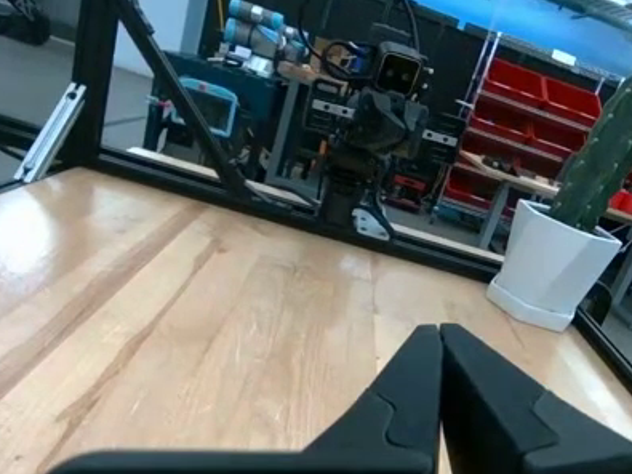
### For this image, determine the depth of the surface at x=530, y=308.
The depth is 64.5 cm.

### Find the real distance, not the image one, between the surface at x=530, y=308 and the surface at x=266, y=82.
About 232.7 cm, straight-line.

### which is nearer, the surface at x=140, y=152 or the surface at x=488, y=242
Going with the surface at x=140, y=152.

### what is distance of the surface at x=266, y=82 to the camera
About 273.6 cm from the camera.

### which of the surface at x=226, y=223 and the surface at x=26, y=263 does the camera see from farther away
Farther: the surface at x=226, y=223

